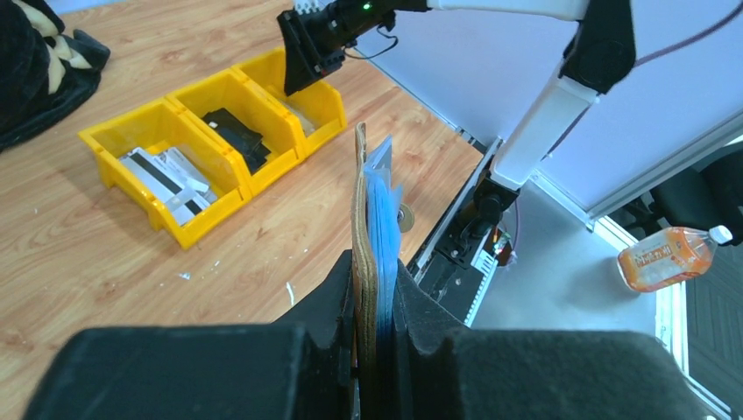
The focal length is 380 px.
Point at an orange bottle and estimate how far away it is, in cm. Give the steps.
Pixel: (670, 258)
Opposite edges: (666, 227), (684, 280)
Apparent size = sqrt((684 - 666)**2 + (280 - 227)**2) = 56 px
Actual size ~ 10.9 cm
Depth = focal length * actual size / apparent size = 380 * 10.9 / 56 = 74.0 cm
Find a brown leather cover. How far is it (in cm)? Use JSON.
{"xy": [360, 219], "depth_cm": 11.4}
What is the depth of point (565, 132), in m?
0.511
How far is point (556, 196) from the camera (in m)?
0.901
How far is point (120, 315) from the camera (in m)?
0.435
